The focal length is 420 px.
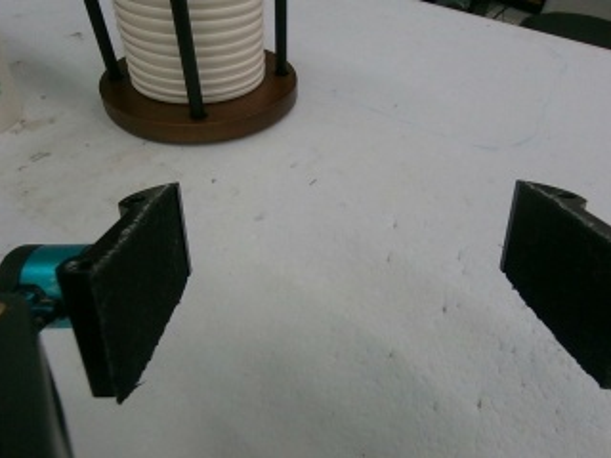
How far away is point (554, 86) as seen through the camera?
0.887 ft

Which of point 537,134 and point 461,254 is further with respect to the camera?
point 537,134

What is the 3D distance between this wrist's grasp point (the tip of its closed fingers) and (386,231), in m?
0.06

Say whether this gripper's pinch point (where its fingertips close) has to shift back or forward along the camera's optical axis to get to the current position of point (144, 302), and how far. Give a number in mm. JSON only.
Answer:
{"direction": "back", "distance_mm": 30}

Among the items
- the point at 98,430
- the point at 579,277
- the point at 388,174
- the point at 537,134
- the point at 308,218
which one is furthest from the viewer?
the point at 537,134

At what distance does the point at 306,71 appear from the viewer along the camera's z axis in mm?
268

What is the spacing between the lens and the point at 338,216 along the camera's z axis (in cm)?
17.5

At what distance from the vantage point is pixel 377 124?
0.744 ft

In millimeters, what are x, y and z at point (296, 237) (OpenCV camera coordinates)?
(-3, 3, 165)

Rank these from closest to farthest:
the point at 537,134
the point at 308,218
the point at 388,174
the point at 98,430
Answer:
the point at 98,430 < the point at 308,218 < the point at 388,174 < the point at 537,134

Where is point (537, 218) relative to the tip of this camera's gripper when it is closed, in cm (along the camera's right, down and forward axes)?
(4.1, -0.9, -2.1)

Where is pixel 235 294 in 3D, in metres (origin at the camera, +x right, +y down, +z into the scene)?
(-0.024, 0.023, 0.145)

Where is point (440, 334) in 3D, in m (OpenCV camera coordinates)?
(0.045, 0.035, 0.138)

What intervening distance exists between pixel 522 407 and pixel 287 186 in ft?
0.40

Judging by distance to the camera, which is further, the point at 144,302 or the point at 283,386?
the point at 283,386

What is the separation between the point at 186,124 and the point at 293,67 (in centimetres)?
8.3

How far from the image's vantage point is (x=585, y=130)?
9.17 inches

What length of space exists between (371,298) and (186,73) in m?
0.13

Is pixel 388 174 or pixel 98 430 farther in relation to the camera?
pixel 388 174

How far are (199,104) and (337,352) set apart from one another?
131 mm

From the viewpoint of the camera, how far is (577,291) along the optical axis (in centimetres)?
8.0

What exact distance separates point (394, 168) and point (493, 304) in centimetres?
8.0

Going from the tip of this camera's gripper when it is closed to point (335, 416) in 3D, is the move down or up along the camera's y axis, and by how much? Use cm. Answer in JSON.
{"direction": "down", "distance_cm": 4.7}

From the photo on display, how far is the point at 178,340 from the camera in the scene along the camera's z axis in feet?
0.43

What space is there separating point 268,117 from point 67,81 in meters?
0.13

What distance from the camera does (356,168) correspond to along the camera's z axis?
19.8cm

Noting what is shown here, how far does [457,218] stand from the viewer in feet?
0.58
